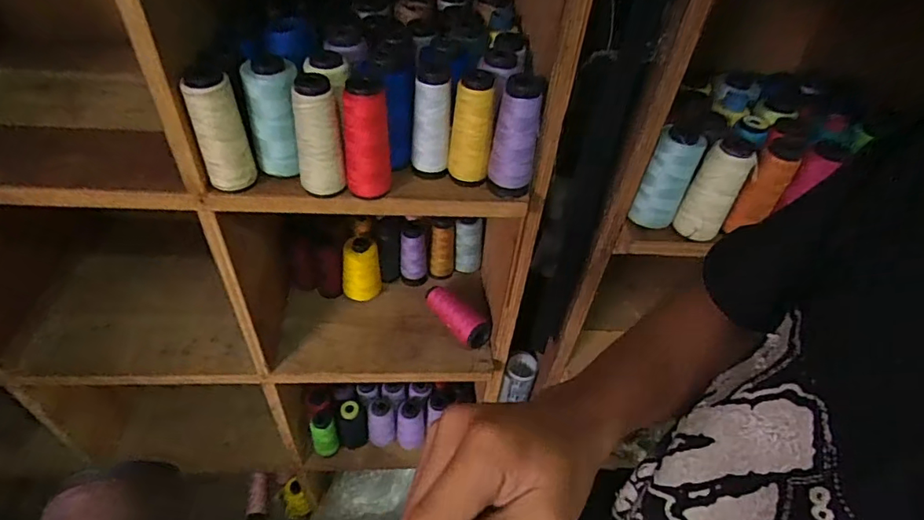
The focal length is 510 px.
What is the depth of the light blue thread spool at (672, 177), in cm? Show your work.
Edges: (688, 129), (646, 228)
Real span: about 11.5 cm
Span in the image = sqrt((688 - 646)^2 + (228 - 129)^2) = 108 px
Depth = focal length * real span / span in the image = 510 * 11.5 / 108 = 54.3 cm
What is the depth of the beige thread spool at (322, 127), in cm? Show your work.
Edges: (311, 72), (324, 197)
Real span: about 11.5 cm
Span in the image = sqrt((324 - 311)^2 + (197 - 72)^2) = 126 px
Depth = focal length * real span / span in the image = 510 * 11.5 / 126 = 46.5 cm
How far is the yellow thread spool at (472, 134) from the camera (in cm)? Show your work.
Edges: (479, 68), (464, 184)
Real span: about 11.6 cm
Span in the image = sqrt((479 - 464)^2 + (184 - 68)^2) = 117 px
Depth = focal length * real span / span in the image = 510 * 11.6 / 117 = 50.6 cm
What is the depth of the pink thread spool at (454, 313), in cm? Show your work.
Edges: (426, 294), (487, 340)
Real span: about 11.9 cm
Span in the image = sqrt((487 - 426)^2 + (340 - 294)^2) = 76 px
Depth = focal length * real span / span in the image = 510 * 11.9 / 76 = 79.9 cm
